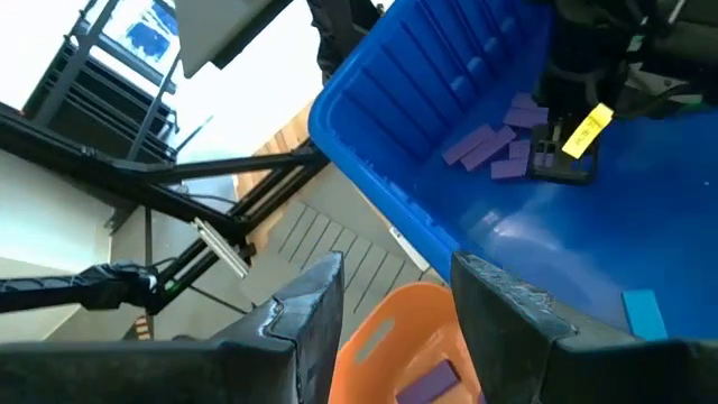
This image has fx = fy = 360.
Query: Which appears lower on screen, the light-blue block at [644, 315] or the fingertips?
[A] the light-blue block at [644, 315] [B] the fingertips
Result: A
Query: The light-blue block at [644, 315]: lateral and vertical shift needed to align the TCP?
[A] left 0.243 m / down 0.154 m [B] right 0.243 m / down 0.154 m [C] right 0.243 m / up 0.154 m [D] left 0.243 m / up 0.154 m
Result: B
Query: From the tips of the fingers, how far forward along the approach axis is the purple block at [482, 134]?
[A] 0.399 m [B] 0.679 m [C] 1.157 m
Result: A
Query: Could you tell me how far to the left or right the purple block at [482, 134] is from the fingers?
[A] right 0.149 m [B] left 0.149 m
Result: A
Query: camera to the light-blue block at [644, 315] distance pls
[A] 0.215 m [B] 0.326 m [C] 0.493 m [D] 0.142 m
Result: B
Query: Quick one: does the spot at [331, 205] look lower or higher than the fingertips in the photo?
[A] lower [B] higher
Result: B
